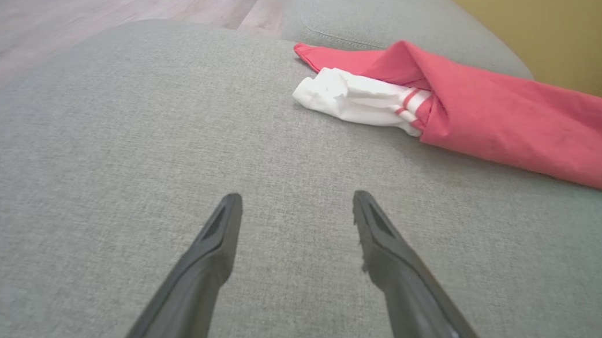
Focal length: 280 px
- Which is the far one, the surface at [503, 165] or the surface at [197, 288]? Return JSON.
- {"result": "surface at [503, 165]"}
- Between the surface at [17, 10] and the surface at [275, 113], which is nearer the lens? Return JSON.
- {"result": "surface at [275, 113]"}
- From this vantage point, how far off is the surface at [511, 10]? Measure in metres. A rough figure will do. Return JSON.
- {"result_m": 0.79}
